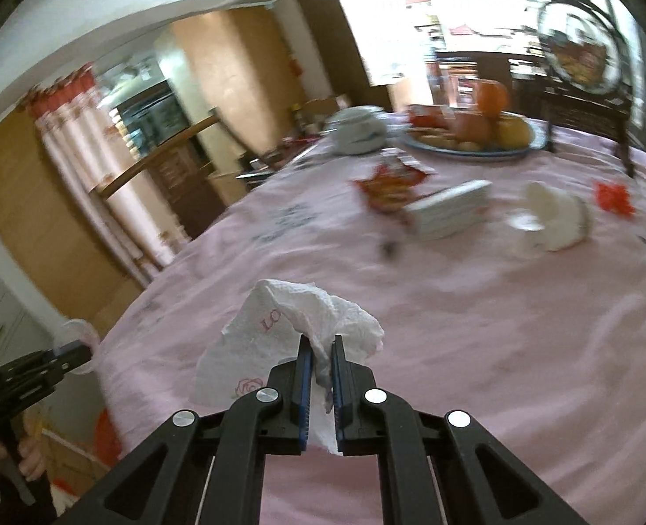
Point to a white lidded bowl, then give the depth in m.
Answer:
(355, 128), 0.488 m

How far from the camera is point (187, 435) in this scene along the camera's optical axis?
5.5 centimetres

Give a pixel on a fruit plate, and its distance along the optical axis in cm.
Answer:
[474, 135], 38.0 cm

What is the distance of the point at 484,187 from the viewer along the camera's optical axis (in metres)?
0.256

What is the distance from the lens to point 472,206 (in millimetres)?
266

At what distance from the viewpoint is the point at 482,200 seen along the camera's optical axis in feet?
0.866

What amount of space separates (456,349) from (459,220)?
0.152 meters

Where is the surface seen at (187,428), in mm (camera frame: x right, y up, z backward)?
(-38, -46, -58)

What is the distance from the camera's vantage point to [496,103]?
339 millimetres

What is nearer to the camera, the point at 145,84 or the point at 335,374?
the point at 335,374

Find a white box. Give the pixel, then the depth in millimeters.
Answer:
(452, 209), 264 millimeters

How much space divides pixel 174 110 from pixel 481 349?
14.453 feet

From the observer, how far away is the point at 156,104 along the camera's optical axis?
285.1 centimetres

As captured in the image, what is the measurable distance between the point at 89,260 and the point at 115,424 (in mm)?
1497

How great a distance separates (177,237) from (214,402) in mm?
1813

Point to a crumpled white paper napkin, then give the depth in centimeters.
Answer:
[276, 324], 12.7 centimeters

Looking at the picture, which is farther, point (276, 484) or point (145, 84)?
point (145, 84)

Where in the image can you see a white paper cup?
(553, 222)

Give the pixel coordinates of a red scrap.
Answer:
(615, 198)

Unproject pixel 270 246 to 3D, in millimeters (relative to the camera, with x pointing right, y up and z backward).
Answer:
(-72, 22, -368)

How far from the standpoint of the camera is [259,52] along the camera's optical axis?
5.756 feet

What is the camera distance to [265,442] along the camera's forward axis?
2.45 inches

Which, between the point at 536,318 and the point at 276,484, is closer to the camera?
the point at 276,484
